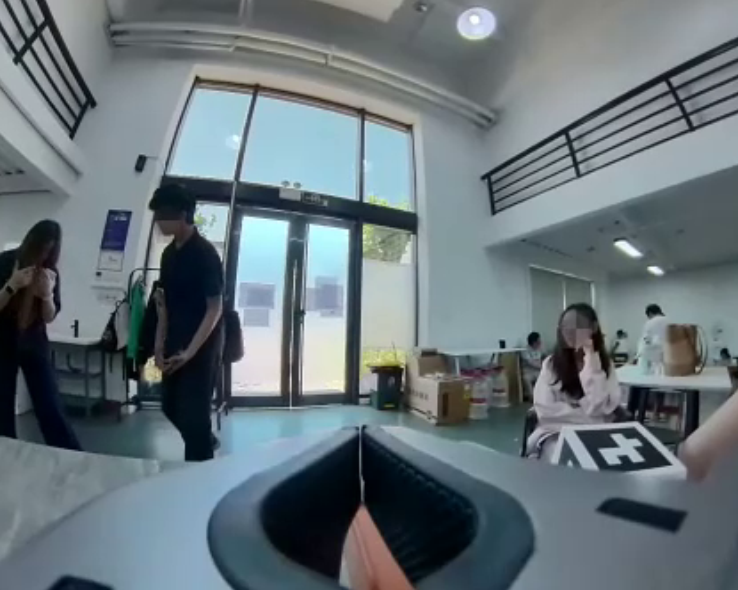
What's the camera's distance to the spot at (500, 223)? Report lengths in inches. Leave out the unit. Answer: 154.5
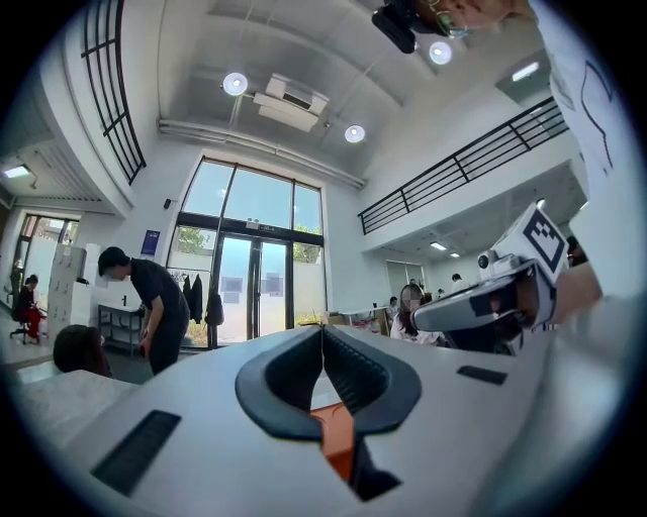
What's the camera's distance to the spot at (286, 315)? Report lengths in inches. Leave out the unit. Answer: 123.0
